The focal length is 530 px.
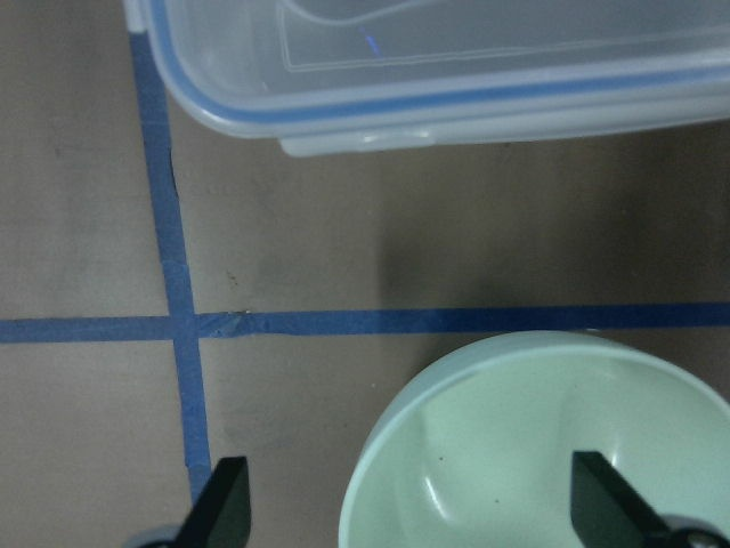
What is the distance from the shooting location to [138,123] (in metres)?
0.19

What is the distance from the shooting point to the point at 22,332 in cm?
20.8

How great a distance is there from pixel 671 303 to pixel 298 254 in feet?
0.47

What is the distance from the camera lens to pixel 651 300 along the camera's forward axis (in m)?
0.20

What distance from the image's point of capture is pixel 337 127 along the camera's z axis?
114mm

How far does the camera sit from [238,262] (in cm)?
20.1

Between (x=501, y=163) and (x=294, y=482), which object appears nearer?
(x=501, y=163)

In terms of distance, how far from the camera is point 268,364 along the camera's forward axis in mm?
211

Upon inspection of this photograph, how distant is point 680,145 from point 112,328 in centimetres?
22.3

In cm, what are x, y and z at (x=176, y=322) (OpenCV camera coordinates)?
(-7.5, 1.9, 20.7)

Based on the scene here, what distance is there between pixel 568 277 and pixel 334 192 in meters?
0.09

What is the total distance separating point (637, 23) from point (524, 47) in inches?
1.52

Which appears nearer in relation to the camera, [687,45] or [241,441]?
[687,45]

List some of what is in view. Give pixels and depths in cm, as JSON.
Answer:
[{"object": "green bowl", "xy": [536, 445], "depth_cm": 21.7}]

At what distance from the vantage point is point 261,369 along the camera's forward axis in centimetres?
21.2

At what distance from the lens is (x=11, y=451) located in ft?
0.73

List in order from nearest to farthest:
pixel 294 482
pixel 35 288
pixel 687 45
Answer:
pixel 687 45 < pixel 35 288 < pixel 294 482

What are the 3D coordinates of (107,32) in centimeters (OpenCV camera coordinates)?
(-8.8, -8.2, 18.0)
